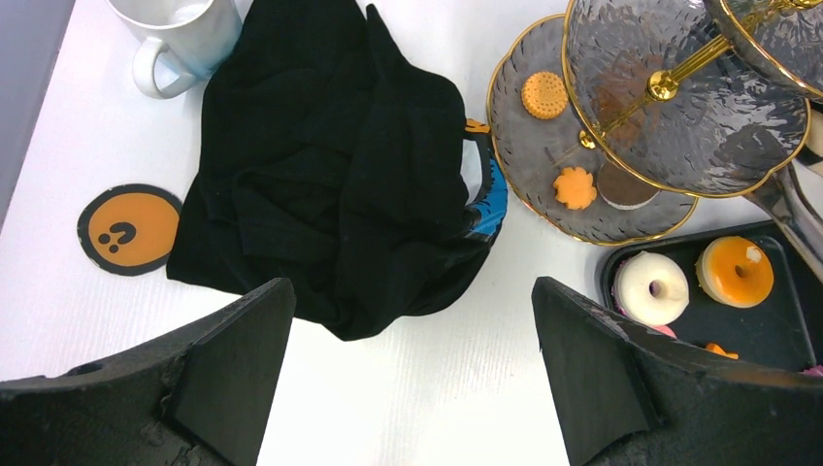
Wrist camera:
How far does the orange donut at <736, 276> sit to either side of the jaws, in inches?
Right 12.3 inches.
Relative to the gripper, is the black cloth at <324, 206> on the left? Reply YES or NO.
YES.
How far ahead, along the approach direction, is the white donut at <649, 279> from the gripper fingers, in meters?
0.135 meters.
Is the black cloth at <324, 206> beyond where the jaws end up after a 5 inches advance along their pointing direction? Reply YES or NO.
YES.
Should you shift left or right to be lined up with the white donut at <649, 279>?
Right.
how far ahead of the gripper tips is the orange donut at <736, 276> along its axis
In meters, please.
0.143 meters.
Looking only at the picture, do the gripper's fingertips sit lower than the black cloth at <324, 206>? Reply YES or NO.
YES.
